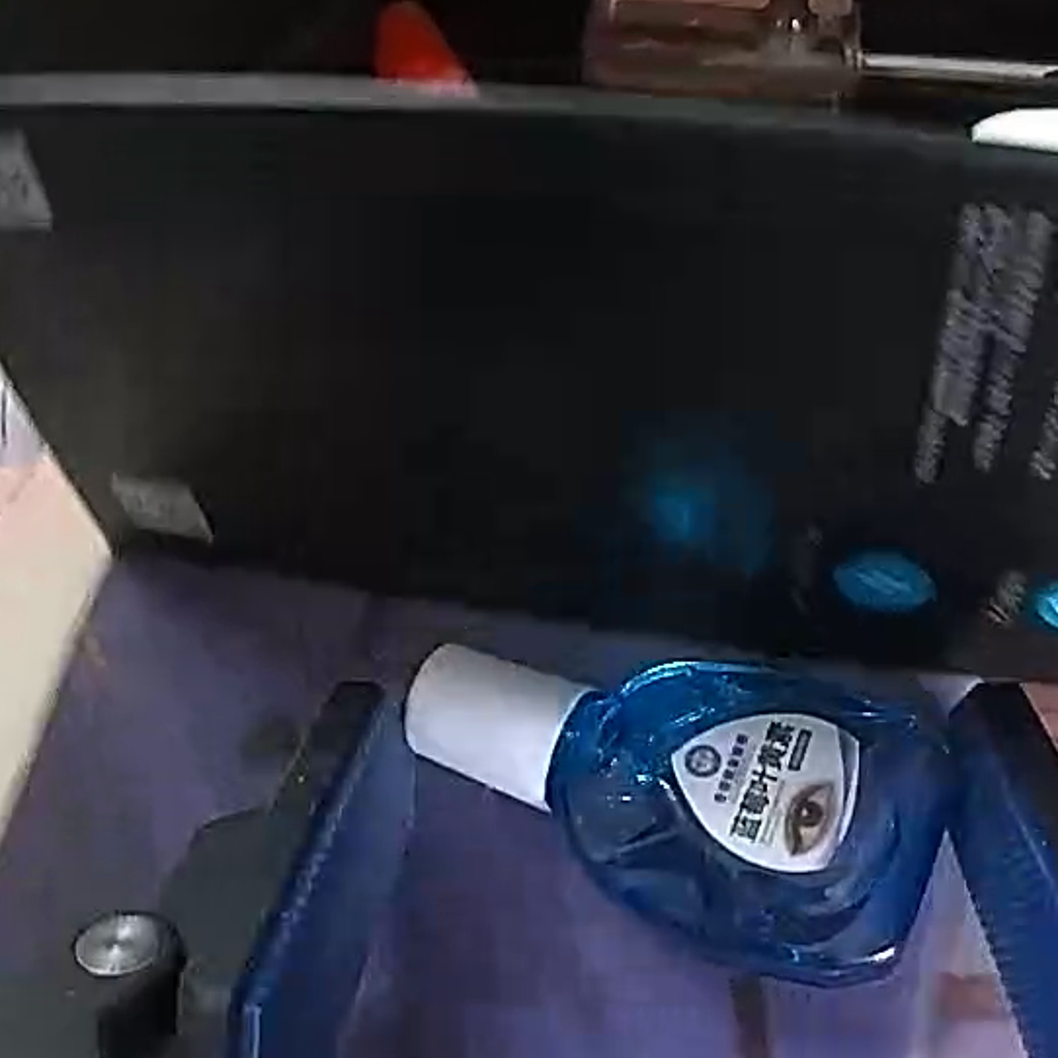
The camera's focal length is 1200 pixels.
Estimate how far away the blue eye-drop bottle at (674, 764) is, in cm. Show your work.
True size ≈ 2.5 cm
Edge pixels: (630, 908), (707, 662)
Size in pixels = √((707 - 630)² + (908 - 662)²) = 258 px
Depth = focal length · true size / size in pixels = 1200 · 2.5 / 258 = 11.6 cm
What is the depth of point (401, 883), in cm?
12.1
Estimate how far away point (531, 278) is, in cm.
9.9
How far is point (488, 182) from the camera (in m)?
0.092
